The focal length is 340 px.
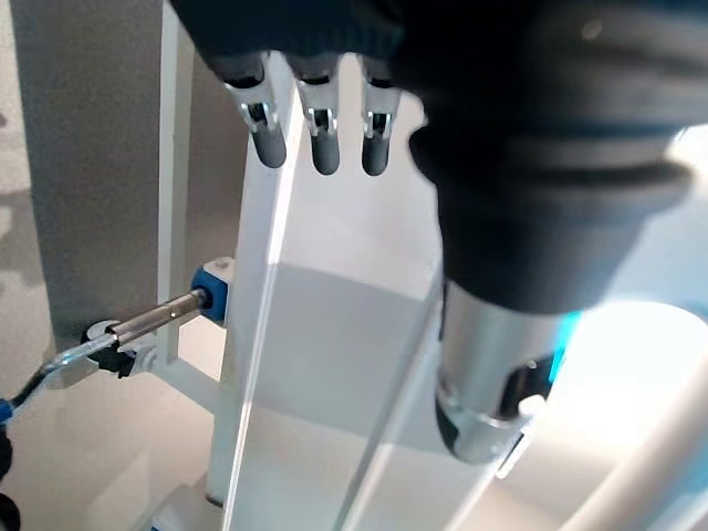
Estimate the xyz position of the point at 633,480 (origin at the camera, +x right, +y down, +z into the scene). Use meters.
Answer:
(0.146, 0.105, 0.184)

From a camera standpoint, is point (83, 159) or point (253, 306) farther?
point (83, 159)

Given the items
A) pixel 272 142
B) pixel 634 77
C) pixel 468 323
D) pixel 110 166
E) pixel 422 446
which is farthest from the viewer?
pixel 110 166

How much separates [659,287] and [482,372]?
5.48 inches

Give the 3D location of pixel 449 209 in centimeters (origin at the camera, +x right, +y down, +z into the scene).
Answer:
(1.6, -1.4, 6.4)

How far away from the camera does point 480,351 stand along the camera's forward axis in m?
0.075

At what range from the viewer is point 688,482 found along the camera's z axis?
0.537ft

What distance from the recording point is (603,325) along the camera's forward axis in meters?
0.178

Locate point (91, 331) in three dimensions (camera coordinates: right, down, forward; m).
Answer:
(-0.462, 0.080, 0.594)

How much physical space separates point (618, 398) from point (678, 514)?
58mm

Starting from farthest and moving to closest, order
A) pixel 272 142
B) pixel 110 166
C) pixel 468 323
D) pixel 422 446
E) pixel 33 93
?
pixel 110 166, pixel 33 93, pixel 422 446, pixel 272 142, pixel 468 323

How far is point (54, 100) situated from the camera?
1.507 feet

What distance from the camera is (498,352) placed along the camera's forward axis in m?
0.073

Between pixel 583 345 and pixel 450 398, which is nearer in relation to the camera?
pixel 450 398

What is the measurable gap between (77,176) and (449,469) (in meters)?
0.625

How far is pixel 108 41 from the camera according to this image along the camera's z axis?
1.577 ft

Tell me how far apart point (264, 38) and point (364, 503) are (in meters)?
0.286

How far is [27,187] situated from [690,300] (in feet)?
2.294

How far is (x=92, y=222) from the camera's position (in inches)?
21.77

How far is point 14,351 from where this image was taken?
0.536m

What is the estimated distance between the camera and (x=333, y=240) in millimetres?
215

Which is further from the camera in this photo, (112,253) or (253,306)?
(112,253)

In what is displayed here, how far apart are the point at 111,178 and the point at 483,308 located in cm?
66.3
